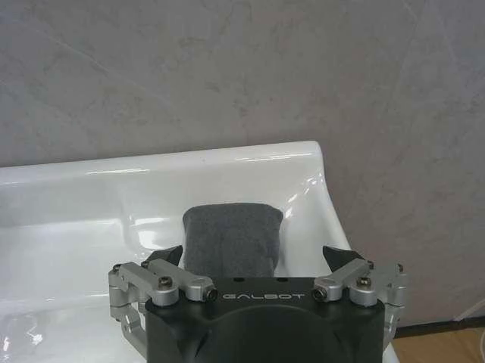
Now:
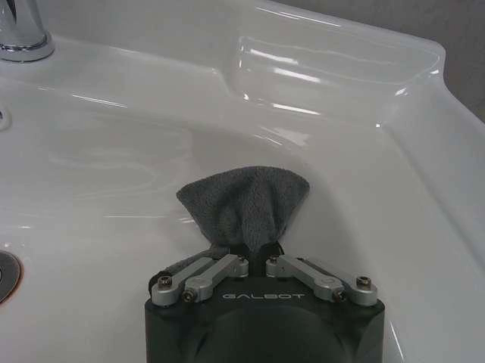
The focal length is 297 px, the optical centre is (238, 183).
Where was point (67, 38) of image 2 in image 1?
out of view
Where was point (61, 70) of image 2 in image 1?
out of view
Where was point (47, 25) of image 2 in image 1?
out of view
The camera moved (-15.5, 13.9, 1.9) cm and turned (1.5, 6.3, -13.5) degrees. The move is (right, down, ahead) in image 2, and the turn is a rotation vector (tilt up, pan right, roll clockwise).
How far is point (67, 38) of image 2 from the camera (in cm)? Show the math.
Same point in image 1: out of view, so can't triangulate
Depth: about 27.3 cm
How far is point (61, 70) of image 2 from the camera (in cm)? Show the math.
Same point in image 1: out of view, so can't triangulate
Depth: about 25.2 cm
